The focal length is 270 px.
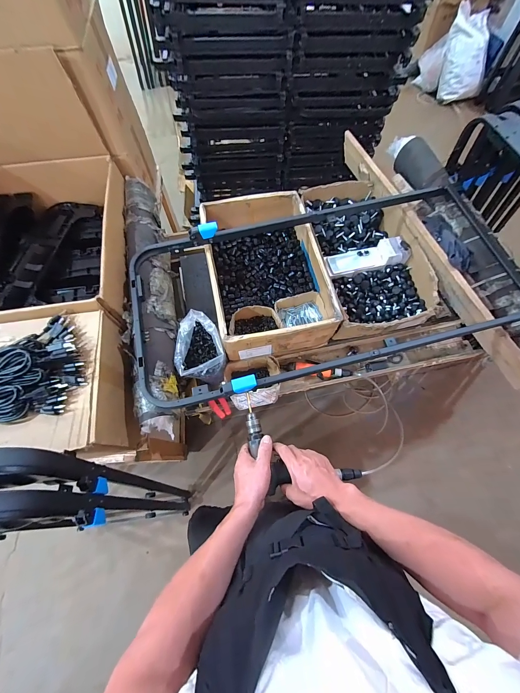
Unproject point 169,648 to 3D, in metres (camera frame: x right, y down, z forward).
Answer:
(-0.114, 0.382, 0.344)

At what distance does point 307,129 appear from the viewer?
2006 millimetres

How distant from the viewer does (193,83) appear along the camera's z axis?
1232 mm

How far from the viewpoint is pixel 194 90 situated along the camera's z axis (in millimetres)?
1255

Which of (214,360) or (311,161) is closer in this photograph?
(214,360)

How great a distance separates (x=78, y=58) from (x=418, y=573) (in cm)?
130.1

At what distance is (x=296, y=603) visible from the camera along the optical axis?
288 millimetres

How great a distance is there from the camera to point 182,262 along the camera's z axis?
1.066 m

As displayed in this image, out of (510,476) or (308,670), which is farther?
(510,476)

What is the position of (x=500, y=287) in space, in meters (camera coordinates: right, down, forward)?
(0.694, -0.171, 0.784)

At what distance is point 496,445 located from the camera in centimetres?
147.5

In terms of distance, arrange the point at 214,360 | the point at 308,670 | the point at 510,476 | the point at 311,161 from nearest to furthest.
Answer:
the point at 308,670 → the point at 214,360 → the point at 510,476 → the point at 311,161

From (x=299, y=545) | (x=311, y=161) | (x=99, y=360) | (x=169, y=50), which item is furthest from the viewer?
(x=311, y=161)

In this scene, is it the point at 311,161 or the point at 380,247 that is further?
the point at 311,161

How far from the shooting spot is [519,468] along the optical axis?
56.00 inches

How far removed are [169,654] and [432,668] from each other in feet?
1.017

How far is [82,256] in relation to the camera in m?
0.954

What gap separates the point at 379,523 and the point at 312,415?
102.9cm

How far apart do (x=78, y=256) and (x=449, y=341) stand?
135.9 cm

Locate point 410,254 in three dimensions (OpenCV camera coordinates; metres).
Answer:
(0.513, -0.315, 0.927)

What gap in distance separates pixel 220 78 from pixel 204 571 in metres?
1.755

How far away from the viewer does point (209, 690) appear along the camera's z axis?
229 mm

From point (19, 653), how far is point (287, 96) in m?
2.697
